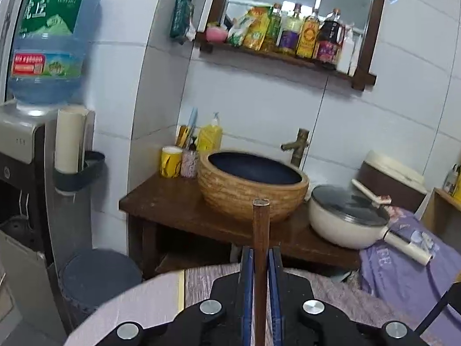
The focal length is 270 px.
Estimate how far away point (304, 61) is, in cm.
96.7
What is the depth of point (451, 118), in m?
1.063
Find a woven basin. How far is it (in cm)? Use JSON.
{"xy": [230, 177], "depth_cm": 79.1}
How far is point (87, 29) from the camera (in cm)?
58.8
